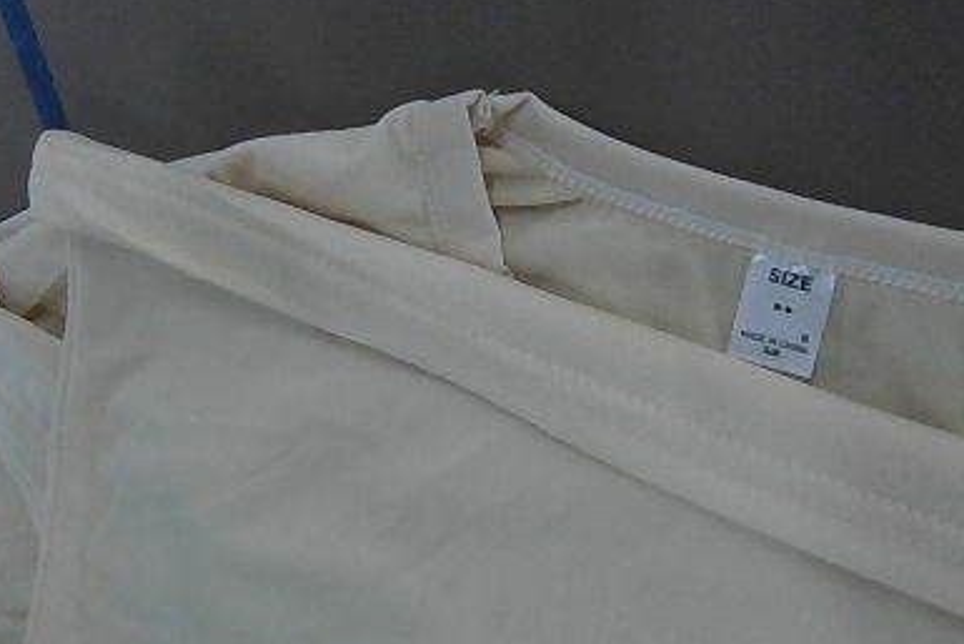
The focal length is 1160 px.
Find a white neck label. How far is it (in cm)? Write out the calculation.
Location: (782, 316)
Edge pixels: (768, 366), (795, 264)
Apparent size = √((795 − 768)² + (366 − 264)²) = 106 px
Physical size ≈ 2.5 cm
Distance from the camera = focal length × physical size / apparent size = 1160 × 2.5 / 106 = 27.4 cm
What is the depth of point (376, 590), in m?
0.331
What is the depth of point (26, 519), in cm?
38.0
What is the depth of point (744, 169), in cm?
27.4
